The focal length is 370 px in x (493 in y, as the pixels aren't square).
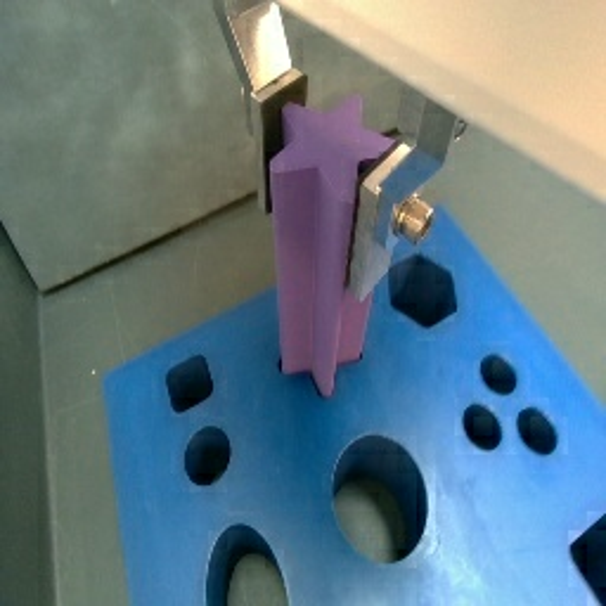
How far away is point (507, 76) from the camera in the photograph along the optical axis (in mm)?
62

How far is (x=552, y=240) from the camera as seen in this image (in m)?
0.307

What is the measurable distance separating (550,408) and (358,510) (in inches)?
4.26

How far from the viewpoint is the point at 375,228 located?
11.9 centimetres

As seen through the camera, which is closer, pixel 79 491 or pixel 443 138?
pixel 443 138

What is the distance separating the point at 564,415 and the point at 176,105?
311 millimetres

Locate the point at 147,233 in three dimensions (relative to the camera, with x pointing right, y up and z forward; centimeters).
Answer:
(-12.4, 4.6, 31.0)

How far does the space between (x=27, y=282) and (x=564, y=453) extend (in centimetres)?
36.3

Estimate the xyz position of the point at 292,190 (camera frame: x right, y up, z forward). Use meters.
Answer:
(-0.001, 0.031, 0.132)

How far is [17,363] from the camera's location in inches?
9.60

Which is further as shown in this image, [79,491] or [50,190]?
[50,190]

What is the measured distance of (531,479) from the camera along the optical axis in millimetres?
171

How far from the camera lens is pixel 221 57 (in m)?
0.312

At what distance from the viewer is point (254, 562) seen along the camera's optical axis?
0.201 m

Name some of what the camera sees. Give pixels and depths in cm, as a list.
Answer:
- blue block [261,474]: 17.6 cm

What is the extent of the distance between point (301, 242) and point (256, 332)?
0.256 ft

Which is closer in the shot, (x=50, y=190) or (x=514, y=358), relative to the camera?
(x=514, y=358)

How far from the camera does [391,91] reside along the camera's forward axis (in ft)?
1.208
